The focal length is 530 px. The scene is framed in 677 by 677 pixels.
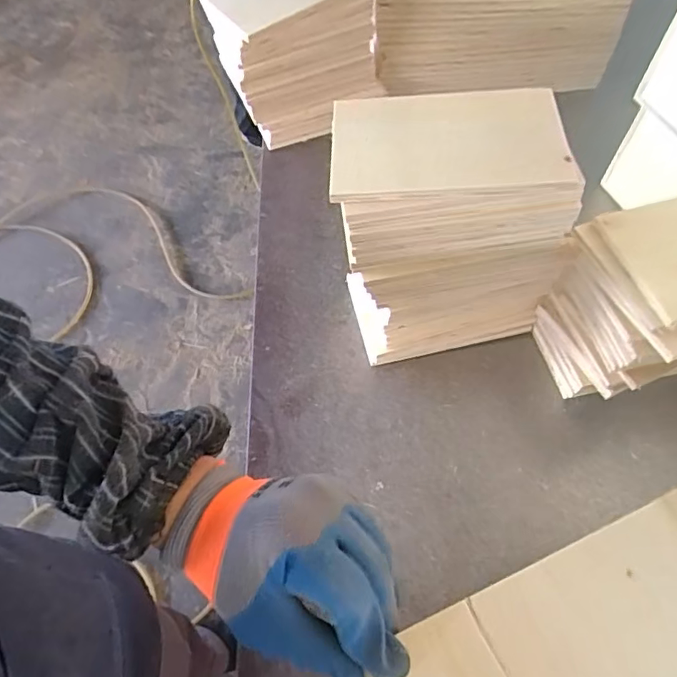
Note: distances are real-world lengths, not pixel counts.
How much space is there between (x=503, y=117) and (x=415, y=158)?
90 mm

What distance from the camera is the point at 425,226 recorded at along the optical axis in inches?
16.75

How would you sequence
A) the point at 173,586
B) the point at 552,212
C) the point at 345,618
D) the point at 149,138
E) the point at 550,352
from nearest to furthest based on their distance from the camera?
the point at 345,618, the point at 552,212, the point at 550,352, the point at 173,586, the point at 149,138

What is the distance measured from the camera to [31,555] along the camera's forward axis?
0.474 meters

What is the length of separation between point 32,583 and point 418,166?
0.471 meters

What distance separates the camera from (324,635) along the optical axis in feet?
0.918

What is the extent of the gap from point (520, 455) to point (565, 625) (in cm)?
25.2

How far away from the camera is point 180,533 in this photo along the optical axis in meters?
0.305

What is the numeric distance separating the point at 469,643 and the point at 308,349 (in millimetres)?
370

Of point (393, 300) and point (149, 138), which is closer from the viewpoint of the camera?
point (393, 300)

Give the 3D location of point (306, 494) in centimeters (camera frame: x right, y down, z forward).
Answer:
(-1.7, 8.4, 28.6)

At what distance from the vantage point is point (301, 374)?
0.594 m

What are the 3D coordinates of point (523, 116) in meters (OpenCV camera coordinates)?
(0.151, -0.182, 0.435)

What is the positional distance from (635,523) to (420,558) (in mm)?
219

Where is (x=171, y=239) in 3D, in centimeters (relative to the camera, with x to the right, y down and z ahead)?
(-54.0, -31.9, 171.5)

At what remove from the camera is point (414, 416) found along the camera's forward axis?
55.7 cm

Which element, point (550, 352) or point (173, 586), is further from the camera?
point (173, 586)

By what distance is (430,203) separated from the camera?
1.336 ft

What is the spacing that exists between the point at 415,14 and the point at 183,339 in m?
1.057

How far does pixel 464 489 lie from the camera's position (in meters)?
0.517

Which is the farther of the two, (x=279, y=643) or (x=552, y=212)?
(x=552, y=212)

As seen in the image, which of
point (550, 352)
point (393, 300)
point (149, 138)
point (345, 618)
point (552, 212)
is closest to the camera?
point (345, 618)

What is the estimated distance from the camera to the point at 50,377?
321 millimetres
